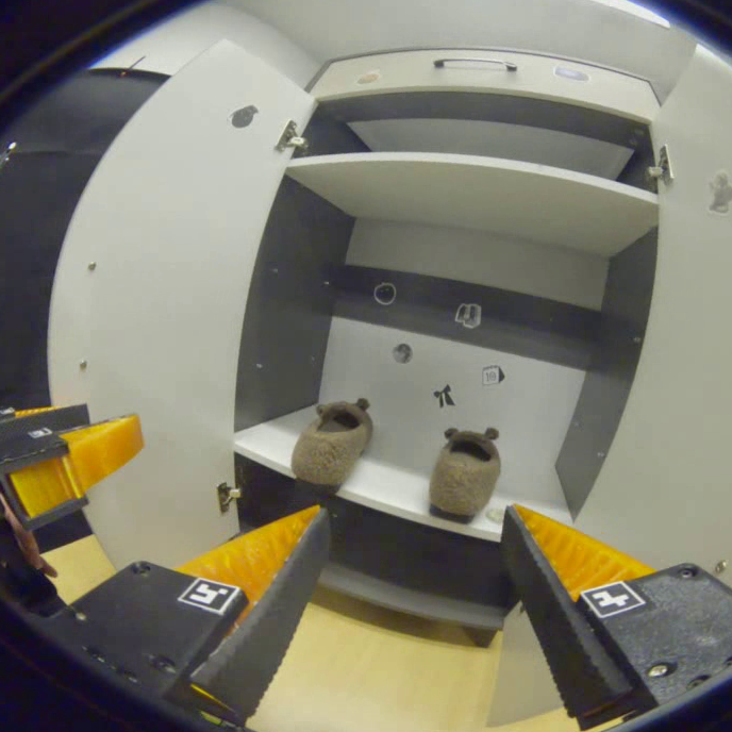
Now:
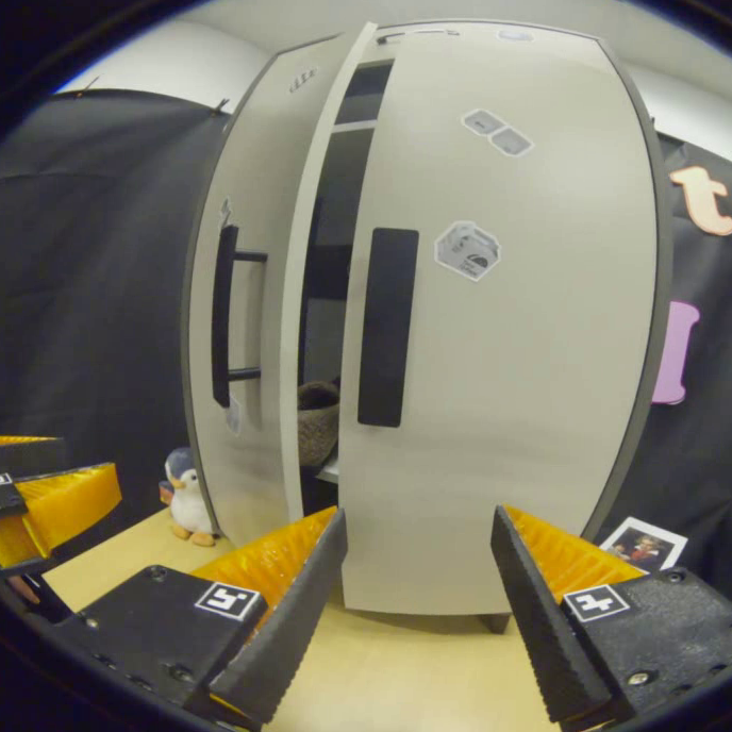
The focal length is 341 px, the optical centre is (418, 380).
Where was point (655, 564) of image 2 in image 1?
hidden
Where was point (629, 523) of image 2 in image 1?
hidden
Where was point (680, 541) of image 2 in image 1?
hidden
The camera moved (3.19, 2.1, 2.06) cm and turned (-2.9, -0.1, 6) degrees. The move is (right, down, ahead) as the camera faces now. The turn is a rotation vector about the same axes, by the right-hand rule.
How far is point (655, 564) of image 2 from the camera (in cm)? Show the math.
Match in image 1: hidden, so can't triangulate
Depth ≈ 42.1 cm
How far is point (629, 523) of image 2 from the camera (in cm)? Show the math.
Match in image 1: hidden, so can't triangulate
Depth ≈ 57.5 cm
